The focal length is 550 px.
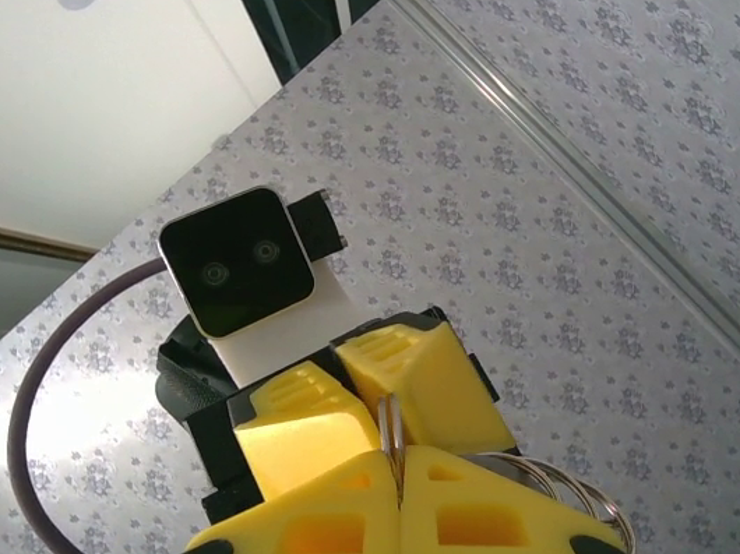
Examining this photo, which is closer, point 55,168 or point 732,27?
point 732,27

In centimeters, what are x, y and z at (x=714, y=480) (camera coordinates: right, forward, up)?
(50.0, 76.8, -29.7)

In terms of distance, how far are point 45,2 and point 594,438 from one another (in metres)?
1.965

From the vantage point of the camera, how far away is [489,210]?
815mm

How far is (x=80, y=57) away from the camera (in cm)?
197.5

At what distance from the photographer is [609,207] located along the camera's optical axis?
78.8 cm

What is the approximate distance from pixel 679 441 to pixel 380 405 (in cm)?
83.4

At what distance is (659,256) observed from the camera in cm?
77.9

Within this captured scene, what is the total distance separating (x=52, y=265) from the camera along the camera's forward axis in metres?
2.836

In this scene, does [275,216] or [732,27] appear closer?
[275,216]

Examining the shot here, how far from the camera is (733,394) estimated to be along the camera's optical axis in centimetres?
77.7

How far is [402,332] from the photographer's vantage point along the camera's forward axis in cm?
14.9

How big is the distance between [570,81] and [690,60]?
0.187 metres

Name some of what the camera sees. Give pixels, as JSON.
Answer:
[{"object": "keyring", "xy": [391, 426]}]

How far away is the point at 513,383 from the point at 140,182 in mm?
2584

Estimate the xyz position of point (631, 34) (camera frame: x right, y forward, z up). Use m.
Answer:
(0.265, 0.534, 0.246)

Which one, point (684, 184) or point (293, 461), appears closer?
point (293, 461)

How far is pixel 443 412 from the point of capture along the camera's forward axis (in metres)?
0.115
